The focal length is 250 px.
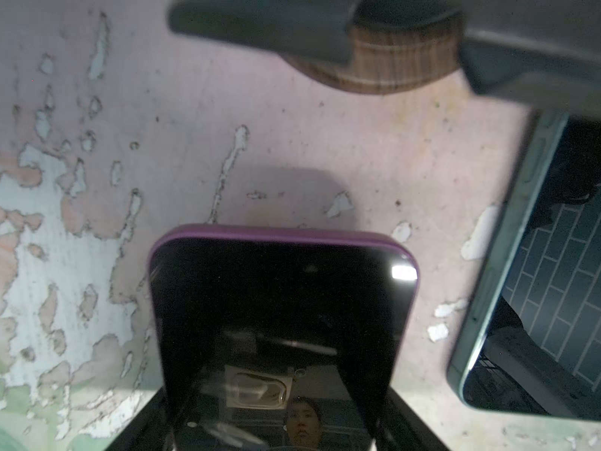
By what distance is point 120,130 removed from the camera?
0.074 metres

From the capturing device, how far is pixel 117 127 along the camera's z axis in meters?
0.073

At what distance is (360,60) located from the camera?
7.4 centimetres

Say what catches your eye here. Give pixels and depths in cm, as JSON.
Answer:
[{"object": "wood-based phone stand", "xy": [400, 66], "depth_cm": 7.6}, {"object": "teal-edged phone", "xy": [553, 273], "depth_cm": 9.3}]

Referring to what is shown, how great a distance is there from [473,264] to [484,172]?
0.096ft

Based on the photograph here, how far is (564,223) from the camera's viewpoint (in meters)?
0.089

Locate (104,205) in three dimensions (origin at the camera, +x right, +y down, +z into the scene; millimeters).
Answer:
(-65, -6, 77)

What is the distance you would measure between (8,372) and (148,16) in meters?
0.132

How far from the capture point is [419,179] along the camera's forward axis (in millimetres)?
87

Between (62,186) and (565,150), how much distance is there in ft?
0.496

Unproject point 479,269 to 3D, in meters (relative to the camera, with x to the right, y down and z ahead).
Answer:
(0.062, 0.015, 0.096)

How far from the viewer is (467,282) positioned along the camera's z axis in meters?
0.097

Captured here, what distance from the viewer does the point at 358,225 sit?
3.45 inches

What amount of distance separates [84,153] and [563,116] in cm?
13.8

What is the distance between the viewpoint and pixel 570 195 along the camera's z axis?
0.087 meters

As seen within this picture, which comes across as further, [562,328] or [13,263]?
[562,328]
